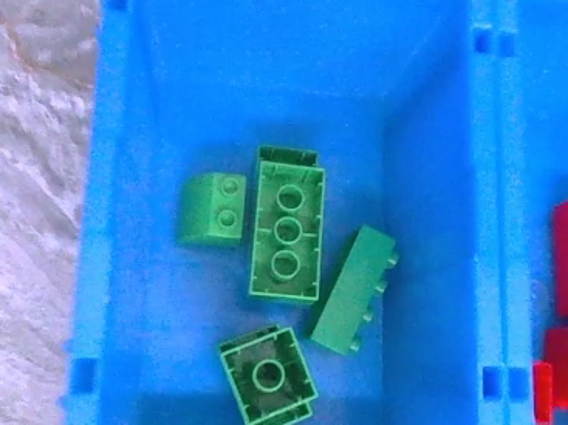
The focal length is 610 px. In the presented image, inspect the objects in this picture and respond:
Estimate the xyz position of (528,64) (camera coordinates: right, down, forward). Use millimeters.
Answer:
(120, -73, 298)

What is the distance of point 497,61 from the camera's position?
9.64 inches

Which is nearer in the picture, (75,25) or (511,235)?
(511,235)

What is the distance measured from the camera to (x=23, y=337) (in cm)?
30.0

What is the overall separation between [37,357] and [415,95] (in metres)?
0.23

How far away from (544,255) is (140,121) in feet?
0.77

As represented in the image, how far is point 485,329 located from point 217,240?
0.451 feet

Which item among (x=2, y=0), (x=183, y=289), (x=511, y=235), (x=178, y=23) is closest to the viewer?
(x=511, y=235)

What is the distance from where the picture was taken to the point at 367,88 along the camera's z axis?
32.8cm

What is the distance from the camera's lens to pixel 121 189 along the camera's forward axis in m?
0.23

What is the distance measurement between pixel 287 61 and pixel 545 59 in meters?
0.13

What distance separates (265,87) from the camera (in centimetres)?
33.0

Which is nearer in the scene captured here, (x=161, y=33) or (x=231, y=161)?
(x=161, y=33)

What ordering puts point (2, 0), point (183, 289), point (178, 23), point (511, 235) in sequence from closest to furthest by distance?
point (511, 235)
point (178, 23)
point (183, 289)
point (2, 0)

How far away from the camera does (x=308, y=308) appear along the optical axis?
0.32 metres

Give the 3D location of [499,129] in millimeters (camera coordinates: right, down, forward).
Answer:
(84, -33, 238)

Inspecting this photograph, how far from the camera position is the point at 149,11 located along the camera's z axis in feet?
0.88

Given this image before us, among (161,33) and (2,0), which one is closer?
(161,33)

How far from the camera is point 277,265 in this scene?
283 millimetres

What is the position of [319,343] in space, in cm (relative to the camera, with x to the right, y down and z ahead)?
(1.7, 6.3, 28.6)

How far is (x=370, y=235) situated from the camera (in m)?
0.30

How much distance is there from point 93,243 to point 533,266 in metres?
0.25

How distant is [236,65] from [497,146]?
14.0 centimetres
